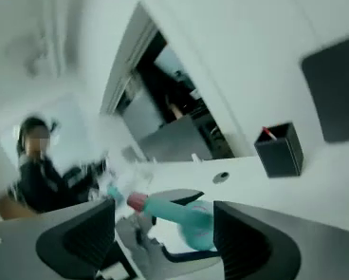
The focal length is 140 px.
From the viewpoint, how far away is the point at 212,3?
1.395 ft

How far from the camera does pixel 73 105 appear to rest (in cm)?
200.9

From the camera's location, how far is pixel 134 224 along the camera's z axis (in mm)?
176

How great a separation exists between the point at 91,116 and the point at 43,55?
1.332m

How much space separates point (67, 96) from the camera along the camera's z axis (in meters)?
1.956

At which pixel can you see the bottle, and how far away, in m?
(186,222), 0.179 m

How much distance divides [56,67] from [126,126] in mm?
1549

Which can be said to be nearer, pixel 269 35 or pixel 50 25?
pixel 269 35

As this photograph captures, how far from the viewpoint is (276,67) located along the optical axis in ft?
1.420

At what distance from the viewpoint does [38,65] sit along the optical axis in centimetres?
159.8

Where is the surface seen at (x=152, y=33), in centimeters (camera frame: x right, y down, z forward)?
(-15.2, -76.5, 86.1)

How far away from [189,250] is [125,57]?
1366 millimetres

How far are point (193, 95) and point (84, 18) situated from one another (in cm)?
150.7

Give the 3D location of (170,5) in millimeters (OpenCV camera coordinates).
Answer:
(-9, -661, 531)

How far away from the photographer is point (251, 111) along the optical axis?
598 mm

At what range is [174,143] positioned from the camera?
2.610 feet

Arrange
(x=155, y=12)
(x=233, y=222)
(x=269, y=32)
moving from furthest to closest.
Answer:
1. (x=155, y=12)
2. (x=269, y=32)
3. (x=233, y=222)

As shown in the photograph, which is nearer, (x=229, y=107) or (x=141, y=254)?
(x=141, y=254)
